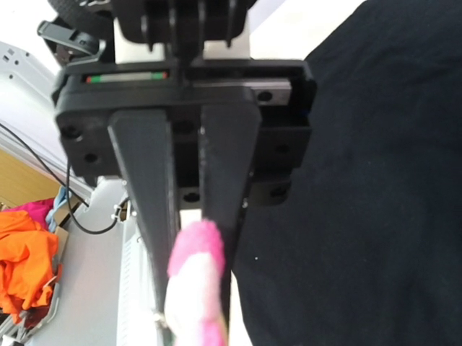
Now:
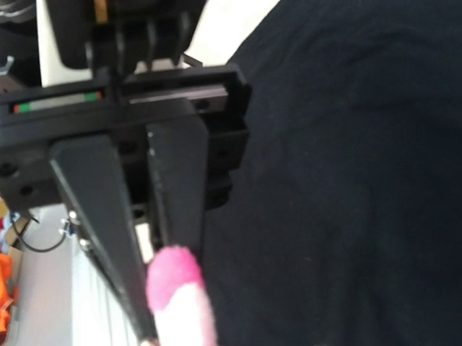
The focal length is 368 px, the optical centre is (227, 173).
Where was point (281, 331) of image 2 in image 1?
[333, 325]
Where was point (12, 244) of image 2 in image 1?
[60, 224]
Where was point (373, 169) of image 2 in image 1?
[432, 182]
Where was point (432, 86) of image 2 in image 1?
out of view
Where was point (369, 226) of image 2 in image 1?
[425, 234]
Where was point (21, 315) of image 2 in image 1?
[63, 292]
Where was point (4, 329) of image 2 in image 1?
[45, 303]
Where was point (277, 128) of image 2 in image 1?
[342, 137]
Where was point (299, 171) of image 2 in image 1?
[361, 178]
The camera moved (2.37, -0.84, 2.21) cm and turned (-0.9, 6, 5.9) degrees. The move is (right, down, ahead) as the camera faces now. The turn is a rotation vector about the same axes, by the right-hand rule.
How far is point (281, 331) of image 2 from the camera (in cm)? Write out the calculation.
Match in image 1: (333, 325)
Lens distortion: too large to triangulate
Estimated depth: about 23.5 cm
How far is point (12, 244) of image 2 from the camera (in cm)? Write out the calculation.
Match in image 1: (60, 224)
Lens distortion: too large to triangulate
Estimated depth: about 79.4 cm
